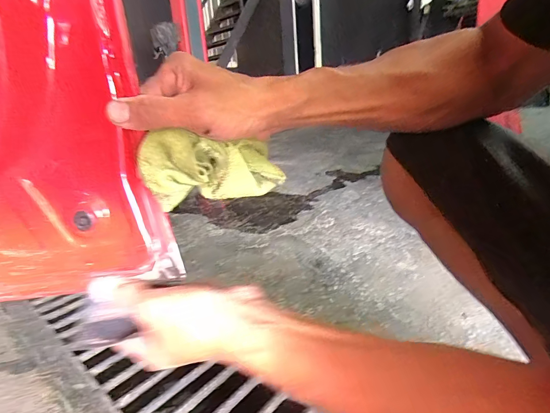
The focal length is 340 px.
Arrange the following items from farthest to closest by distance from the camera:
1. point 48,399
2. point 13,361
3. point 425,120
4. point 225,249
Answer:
point 225,249
point 13,361
point 48,399
point 425,120

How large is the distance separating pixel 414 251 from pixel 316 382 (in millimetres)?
908

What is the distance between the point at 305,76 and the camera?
0.296 m

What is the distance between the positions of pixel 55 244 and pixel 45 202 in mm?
36

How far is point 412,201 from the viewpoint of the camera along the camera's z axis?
408mm

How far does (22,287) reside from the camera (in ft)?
1.018

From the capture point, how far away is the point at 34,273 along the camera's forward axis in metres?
0.306

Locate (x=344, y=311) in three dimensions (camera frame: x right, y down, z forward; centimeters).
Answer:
(15.9, 23.8, 78.7)

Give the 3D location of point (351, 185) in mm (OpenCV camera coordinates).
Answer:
(400, -114, 1782)

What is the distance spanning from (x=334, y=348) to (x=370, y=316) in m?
0.578

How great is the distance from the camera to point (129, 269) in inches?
11.89

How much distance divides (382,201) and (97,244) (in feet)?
4.385

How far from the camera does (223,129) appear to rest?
271 mm

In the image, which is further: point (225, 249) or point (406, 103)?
point (225, 249)

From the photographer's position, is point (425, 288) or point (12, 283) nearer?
point (12, 283)

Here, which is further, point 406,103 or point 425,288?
point 425,288

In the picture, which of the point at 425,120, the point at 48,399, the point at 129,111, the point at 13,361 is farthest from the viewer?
the point at 13,361

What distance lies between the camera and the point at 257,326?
251mm

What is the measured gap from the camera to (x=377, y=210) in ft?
4.606

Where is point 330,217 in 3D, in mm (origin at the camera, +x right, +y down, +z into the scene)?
(224, 39, 1359)

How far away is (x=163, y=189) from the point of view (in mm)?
277

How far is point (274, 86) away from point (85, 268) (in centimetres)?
22.6

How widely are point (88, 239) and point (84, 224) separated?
1.6 centimetres
